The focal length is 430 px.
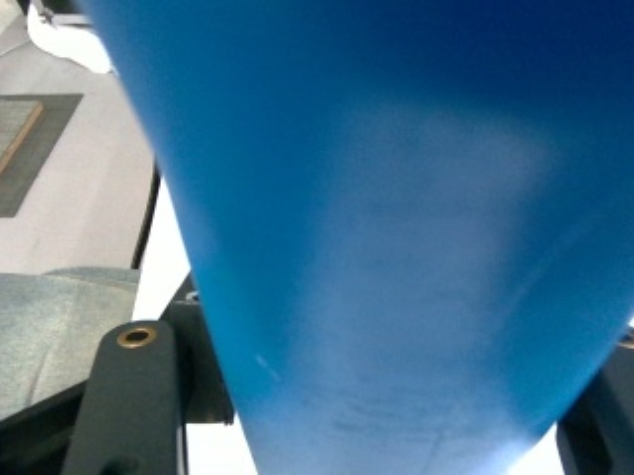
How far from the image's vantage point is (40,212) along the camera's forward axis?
3.809ft

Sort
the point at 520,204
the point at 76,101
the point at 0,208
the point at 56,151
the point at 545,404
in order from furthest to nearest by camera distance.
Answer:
the point at 76,101 → the point at 56,151 → the point at 0,208 → the point at 545,404 → the point at 520,204

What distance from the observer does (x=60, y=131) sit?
55.03 inches

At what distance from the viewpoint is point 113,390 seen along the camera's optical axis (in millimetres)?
63

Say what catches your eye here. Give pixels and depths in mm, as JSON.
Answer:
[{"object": "blue wall", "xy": [407, 198], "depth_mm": 43}]

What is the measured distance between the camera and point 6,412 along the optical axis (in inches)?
11.56

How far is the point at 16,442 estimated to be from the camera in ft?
0.205

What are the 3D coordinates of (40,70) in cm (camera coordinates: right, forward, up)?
(-107.7, 164.9, 65.4)

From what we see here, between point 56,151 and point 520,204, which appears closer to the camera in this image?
point 520,204

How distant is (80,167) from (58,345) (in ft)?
3.732

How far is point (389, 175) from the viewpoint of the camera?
42 millimetres

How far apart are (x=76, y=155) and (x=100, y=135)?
0.109 meters

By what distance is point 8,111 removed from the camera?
144.1 centimetres

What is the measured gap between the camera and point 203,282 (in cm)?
6.1

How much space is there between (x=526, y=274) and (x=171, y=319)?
6.3 cm

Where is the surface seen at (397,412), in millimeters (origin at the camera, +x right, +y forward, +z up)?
(13, 68, -28)

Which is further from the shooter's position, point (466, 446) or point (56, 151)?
point (56, 151)

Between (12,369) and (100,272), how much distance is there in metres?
0.100
